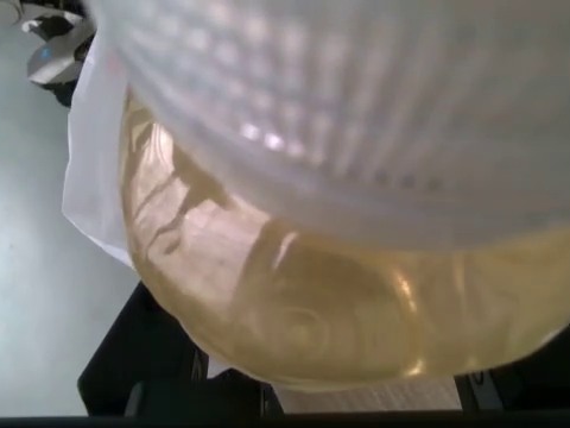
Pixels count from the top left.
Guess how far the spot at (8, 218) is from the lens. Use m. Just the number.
1.58
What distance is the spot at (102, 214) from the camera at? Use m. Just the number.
0.21
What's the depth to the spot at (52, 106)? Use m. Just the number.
1.78
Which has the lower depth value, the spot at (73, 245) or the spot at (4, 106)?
spot at (73, 245)
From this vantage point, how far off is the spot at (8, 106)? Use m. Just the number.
1.92
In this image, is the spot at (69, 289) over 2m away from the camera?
no
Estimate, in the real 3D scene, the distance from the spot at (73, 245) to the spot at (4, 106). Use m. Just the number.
1.07
